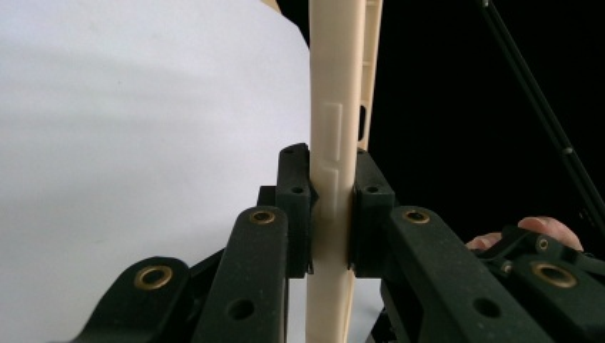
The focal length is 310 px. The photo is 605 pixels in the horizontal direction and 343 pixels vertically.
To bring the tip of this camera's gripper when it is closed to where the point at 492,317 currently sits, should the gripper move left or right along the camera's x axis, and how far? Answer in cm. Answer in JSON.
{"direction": "right", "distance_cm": 2.1}

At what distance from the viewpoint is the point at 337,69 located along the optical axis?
7.5cm

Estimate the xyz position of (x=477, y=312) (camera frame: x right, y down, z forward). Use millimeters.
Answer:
(27, 22, 48)

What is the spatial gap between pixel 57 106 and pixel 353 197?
197 millimetres

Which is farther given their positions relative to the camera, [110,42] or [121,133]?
[110,42]

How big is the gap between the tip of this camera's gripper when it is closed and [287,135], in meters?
0.298

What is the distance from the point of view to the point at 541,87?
946 millimetres

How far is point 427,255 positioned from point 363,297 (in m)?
0.368

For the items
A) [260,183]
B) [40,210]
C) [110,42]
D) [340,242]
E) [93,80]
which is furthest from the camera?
[260,183]

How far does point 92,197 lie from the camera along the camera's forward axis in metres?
0.183

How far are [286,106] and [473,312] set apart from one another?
403mm

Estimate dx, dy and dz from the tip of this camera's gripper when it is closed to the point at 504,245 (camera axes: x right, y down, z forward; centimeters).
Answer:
(9.2, 3.5, 4.3)

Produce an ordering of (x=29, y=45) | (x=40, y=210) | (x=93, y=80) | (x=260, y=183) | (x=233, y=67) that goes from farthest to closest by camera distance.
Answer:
(x=233, y=67) → (x=260, y=183) → (x=93, y=80) → (x=29, y=45) → (x=40, y=210)

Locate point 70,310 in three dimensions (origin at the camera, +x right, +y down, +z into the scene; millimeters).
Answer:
(-117, 70, 154)

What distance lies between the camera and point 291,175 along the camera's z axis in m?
0.092

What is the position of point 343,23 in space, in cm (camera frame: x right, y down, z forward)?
(1.0, -3.4, 7.2)

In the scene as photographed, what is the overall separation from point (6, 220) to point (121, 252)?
5.6 cm

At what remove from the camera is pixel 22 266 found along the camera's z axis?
0.482 feet

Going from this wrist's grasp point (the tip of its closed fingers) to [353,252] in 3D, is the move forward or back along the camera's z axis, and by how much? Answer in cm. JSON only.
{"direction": "back", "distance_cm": 2.0}

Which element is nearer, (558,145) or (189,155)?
(189,155)

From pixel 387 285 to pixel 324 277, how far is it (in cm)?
2.2

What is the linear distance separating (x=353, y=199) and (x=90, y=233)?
163 mm

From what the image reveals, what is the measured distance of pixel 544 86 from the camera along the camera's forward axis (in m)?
0.944

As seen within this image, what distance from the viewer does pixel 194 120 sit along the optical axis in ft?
0.909

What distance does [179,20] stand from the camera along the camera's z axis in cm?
31.3

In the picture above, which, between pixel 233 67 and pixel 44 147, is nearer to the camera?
pixel 44 147

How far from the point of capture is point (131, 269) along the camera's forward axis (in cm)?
6.1
